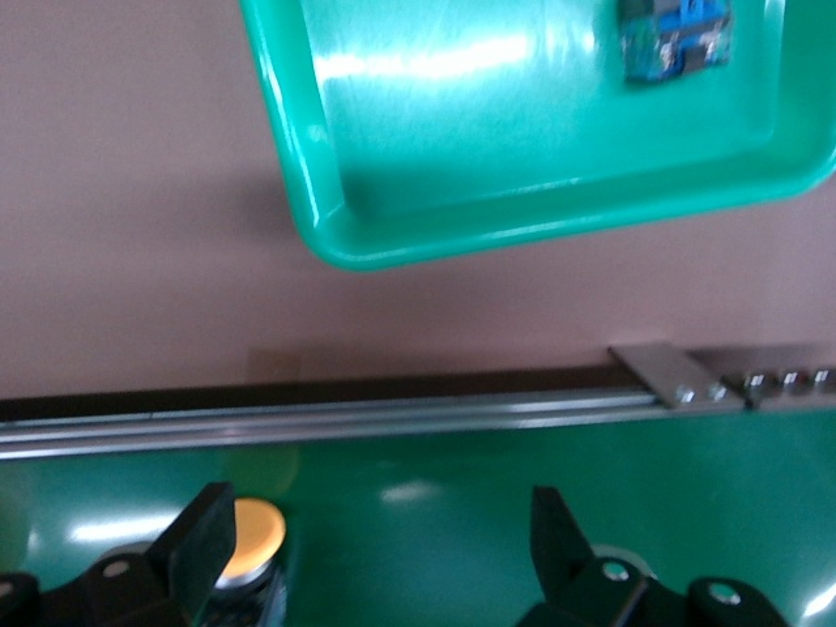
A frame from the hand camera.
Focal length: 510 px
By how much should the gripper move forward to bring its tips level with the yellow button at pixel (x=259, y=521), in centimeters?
6 centimeters

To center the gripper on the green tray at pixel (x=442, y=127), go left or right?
right

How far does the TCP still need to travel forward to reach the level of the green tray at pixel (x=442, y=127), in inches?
4 inches

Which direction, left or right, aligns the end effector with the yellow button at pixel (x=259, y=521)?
left

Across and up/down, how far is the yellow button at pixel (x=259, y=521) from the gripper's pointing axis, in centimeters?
left 6 centimeters, down 4 centimeters

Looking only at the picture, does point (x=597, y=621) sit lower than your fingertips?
yes

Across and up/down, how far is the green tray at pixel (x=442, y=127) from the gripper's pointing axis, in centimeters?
right 2 centimeters, up 14 centimeters

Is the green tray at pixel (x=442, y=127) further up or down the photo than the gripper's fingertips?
up

